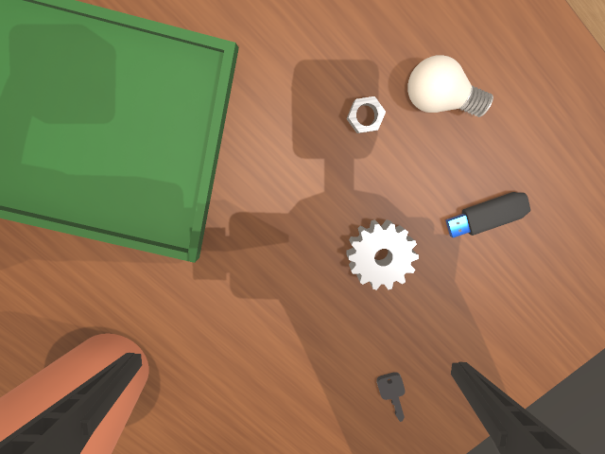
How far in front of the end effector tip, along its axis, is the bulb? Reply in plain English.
9.7 centimetres.

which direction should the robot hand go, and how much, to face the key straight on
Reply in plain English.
6.7 centimetres to the right and 10.6 centimetres down in the gripper's own frame.

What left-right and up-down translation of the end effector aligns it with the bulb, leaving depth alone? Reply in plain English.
Approximately 7.7 centimetres to the right and 9.8 centimetres up.

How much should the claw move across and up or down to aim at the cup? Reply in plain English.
Jog 12.7 centimetres to the left and 5.7 centimetres down.

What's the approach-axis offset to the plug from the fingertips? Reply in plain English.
11.6 centimetres in the pointing direction.

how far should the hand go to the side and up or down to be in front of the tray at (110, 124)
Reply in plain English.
I'd say 11.7 centimetres to the left and 8.1 centimetres up.

